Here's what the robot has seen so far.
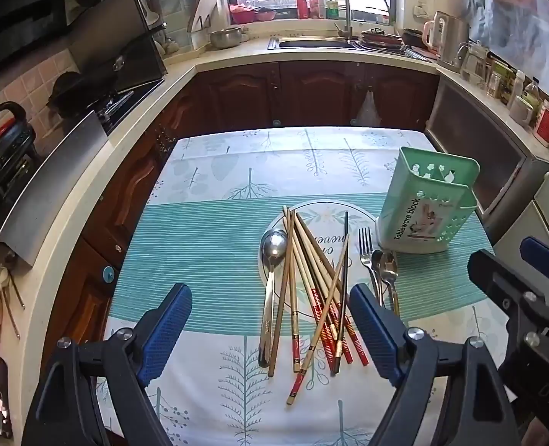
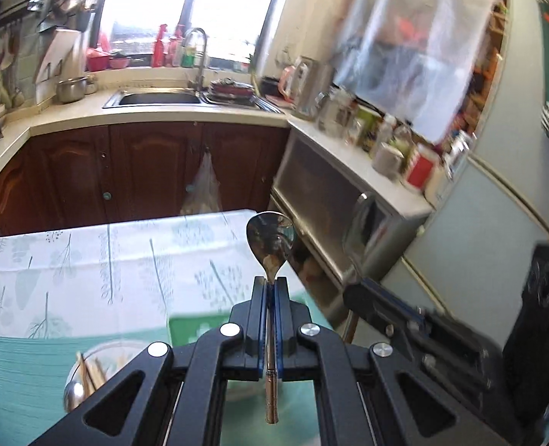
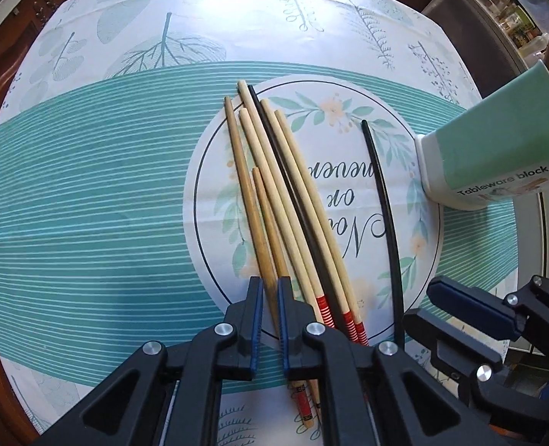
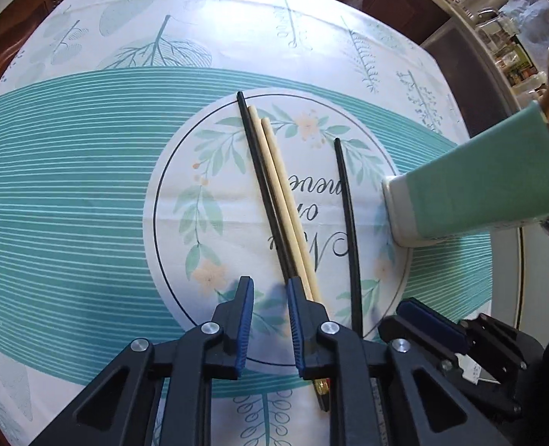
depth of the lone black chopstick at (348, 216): 16 cm.
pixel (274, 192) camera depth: 15 cm.
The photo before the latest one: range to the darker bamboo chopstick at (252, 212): 13 cm.
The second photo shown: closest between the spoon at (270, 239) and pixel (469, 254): The spoon at (270, 239).
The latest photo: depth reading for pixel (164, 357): 7 cm.
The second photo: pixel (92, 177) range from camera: 72 cm.
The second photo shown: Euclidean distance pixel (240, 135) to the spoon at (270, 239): 91 cm.
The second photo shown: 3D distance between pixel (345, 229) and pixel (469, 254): 40 cm.
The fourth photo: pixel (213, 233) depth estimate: 13 cm.
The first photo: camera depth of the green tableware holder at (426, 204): 25 cm.
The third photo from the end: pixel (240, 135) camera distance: 95 cm.
